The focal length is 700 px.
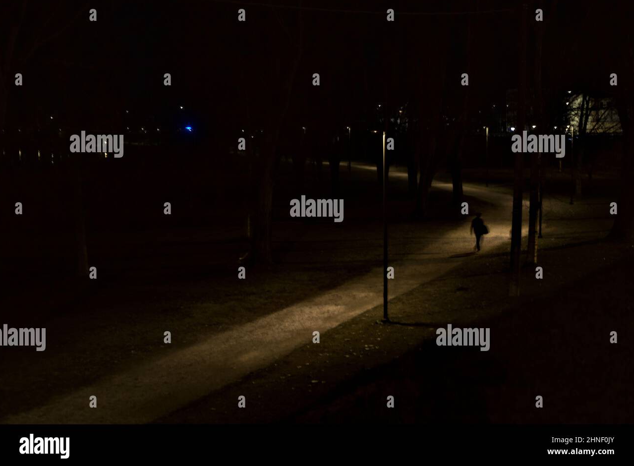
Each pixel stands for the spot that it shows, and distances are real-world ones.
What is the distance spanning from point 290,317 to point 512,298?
4.90m

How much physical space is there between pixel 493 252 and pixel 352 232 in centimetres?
786

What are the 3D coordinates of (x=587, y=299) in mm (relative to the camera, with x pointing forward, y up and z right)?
(14020, -1327, 5427)

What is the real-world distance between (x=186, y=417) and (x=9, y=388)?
9.99 feet

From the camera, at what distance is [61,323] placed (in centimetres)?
1420

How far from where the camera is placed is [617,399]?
334 inches

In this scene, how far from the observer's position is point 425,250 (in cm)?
2358

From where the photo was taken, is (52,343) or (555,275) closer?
(52,343)

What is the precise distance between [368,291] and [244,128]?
1189 centimetres

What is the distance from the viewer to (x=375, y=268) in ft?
66.1

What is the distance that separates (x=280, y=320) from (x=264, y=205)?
7299 millimetres

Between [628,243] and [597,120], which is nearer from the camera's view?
[628,243]

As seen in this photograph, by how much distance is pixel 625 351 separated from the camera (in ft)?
34.4

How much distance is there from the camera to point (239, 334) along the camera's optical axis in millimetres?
13269

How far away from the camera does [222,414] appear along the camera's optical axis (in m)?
8.97

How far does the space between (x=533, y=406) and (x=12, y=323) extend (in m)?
10.3

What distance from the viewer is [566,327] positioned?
11.9 m

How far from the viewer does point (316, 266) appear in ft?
68.1

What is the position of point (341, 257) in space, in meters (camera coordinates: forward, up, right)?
(22.30, -0.78, 0.78)

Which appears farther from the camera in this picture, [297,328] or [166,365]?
[297,328]

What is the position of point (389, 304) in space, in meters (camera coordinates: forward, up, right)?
(15.50, -1.59, 1.60)
